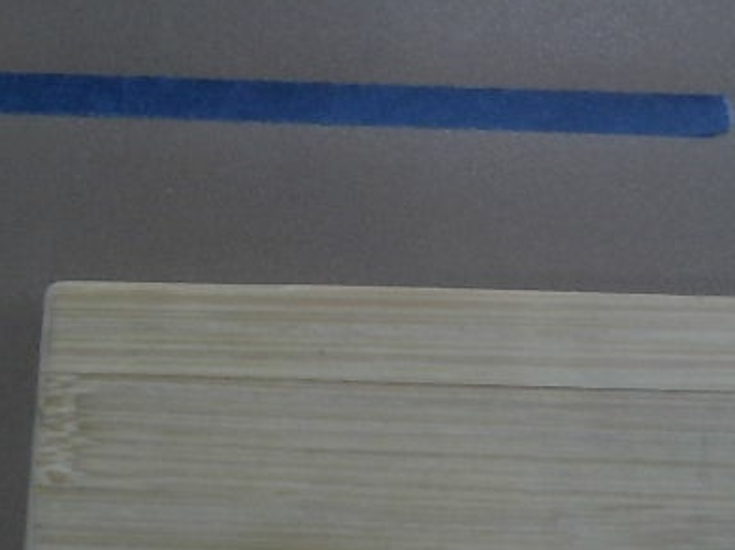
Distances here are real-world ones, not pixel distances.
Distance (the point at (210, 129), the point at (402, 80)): 4.6 centimetres
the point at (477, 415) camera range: 17.5 centimetres
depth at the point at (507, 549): 17.0 centimetres
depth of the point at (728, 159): 20.1 centimetres
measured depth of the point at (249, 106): 20.4 centimetres
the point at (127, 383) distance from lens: 17.7 centimetres
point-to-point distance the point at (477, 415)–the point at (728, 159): 8.5 centimetres
